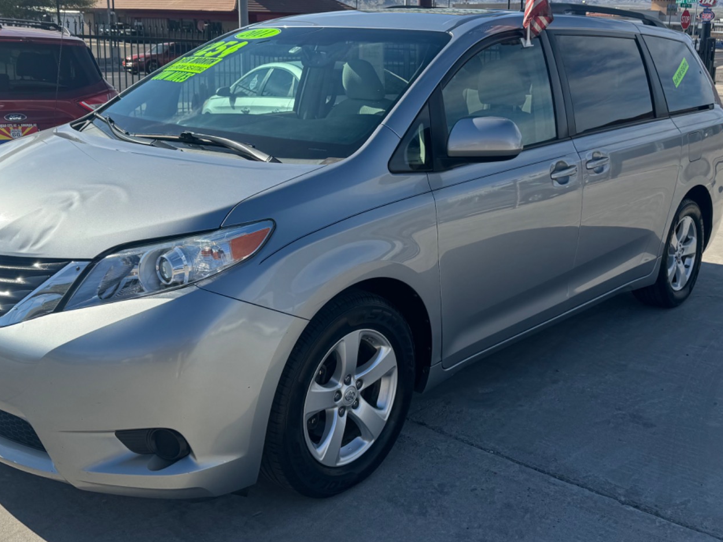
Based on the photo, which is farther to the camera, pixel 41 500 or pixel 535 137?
pixel 535 137

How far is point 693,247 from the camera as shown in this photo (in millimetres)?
5509

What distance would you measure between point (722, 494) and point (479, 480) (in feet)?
3.14

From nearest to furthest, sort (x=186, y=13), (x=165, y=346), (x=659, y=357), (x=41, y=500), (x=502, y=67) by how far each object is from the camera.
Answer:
(x=165, y=346), (x=41, y=500), (x=502, y=67), (x=659, y=357), (x=186, y=13)

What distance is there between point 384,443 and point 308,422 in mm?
398

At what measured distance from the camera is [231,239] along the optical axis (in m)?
2.70

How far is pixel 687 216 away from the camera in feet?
17.6

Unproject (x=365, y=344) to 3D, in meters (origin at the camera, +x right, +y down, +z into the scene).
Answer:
(0.02, 0.28, 3.20)

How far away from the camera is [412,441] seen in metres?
3.66

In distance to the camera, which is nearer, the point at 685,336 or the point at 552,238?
the point at 552,238

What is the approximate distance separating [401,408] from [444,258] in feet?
2.07

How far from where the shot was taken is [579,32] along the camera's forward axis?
14.4ft

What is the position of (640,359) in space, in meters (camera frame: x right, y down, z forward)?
(1.57, 0.49, 4.61)

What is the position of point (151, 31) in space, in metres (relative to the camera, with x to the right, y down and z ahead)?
(-3.68, -4.22, 14.41)

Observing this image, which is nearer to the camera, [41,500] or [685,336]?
[41,500]

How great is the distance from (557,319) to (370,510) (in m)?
1.63

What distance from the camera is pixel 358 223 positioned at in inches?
117

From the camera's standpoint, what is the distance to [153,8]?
66.1 m

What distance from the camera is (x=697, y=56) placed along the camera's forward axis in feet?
18.6

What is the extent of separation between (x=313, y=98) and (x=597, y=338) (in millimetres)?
2388

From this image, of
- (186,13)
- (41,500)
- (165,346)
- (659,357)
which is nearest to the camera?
(165,346)

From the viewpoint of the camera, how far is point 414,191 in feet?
10.6

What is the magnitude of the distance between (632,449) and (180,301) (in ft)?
7.01
